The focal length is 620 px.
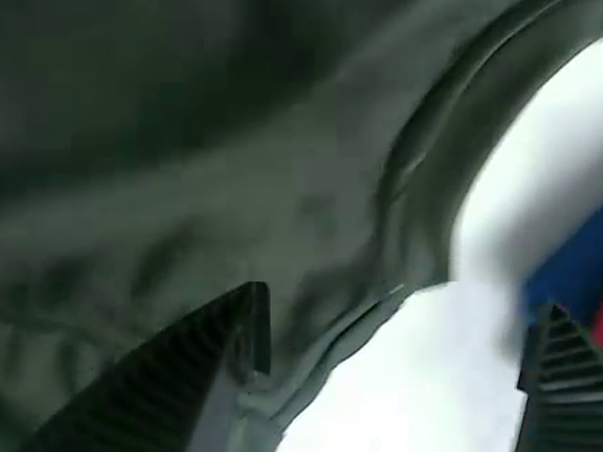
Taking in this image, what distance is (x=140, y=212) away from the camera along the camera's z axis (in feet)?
0.615

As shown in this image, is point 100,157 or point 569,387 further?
point 100,157

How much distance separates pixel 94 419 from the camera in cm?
9.2

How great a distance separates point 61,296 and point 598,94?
0.184 m

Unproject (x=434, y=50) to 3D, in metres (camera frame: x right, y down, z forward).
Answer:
(0.043, -0.056, 0.199)

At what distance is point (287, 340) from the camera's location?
7.82 inches

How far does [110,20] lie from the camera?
0.180 meters

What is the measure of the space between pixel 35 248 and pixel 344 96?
103mm

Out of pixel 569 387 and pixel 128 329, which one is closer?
pixel 569 387

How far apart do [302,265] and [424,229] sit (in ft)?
0.137

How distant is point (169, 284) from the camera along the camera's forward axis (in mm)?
191

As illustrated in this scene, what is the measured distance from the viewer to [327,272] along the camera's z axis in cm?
19.9

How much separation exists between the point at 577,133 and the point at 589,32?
0.110 feet

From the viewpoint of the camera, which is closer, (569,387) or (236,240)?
(569,387)

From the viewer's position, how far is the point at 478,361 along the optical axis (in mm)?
211

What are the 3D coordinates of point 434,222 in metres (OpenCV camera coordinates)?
(0.044, -0.001, 0.204)

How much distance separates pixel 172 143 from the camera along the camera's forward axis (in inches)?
7.35

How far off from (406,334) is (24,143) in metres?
0.131

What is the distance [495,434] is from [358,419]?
4.9 centimetres

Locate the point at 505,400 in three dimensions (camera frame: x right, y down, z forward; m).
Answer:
(0.069, 0.059, 0.214)

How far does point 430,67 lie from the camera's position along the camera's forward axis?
0.653 feet
